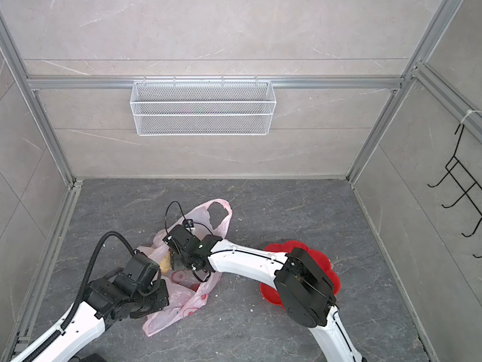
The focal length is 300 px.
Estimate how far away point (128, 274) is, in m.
0.597
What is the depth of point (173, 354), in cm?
80.9
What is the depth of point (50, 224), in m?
1.143
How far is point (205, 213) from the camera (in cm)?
86.0
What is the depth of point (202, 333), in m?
0.844
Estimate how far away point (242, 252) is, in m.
0.630
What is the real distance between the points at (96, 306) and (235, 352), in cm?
46.4
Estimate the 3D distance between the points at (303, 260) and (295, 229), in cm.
54.0
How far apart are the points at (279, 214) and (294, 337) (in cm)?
44.2
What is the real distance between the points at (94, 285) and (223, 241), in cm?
29.4
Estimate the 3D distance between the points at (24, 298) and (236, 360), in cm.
69.8
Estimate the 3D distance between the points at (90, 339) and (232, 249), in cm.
32.7
